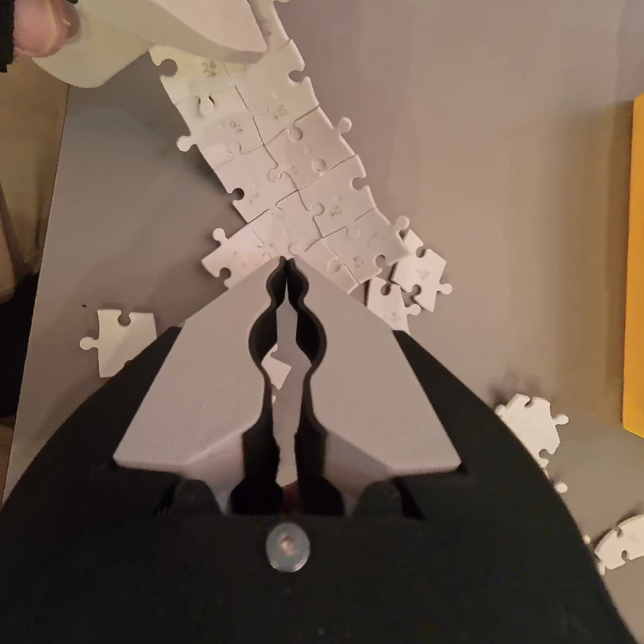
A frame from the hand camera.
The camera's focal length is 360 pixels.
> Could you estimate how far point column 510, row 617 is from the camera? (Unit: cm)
4.9
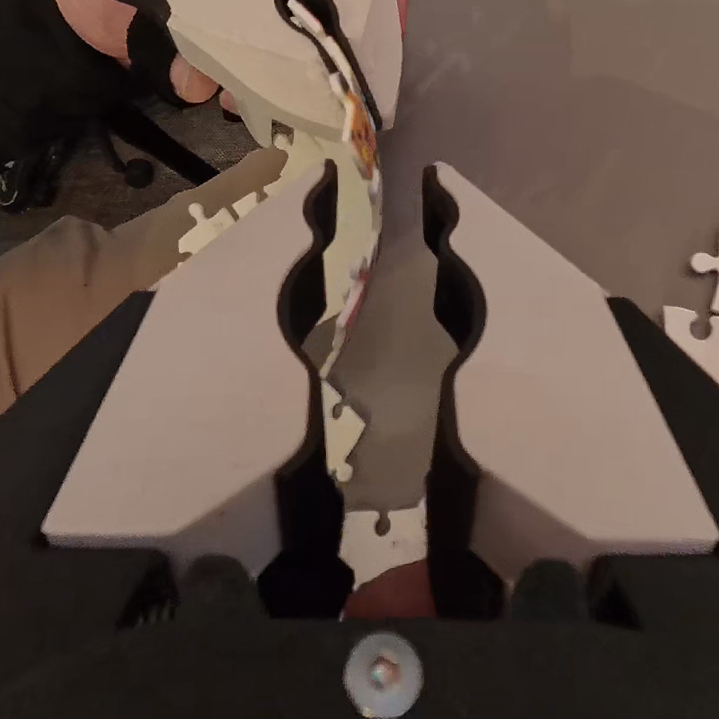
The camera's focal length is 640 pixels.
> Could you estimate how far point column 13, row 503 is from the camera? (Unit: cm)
7.1
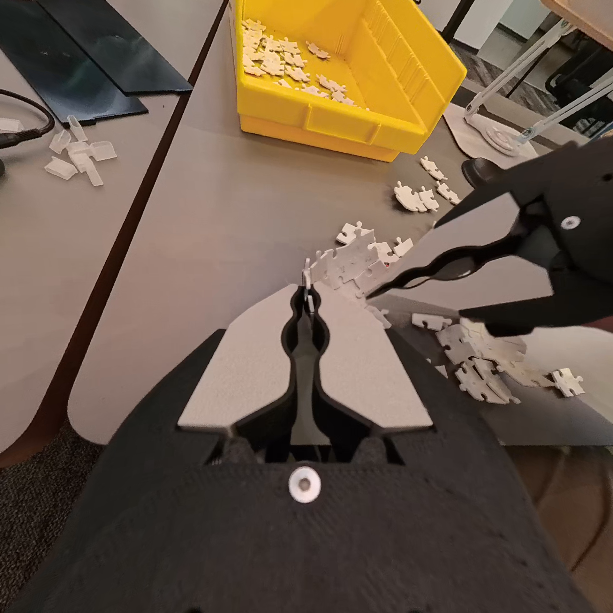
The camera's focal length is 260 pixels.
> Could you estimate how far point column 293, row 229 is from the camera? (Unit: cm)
22.8
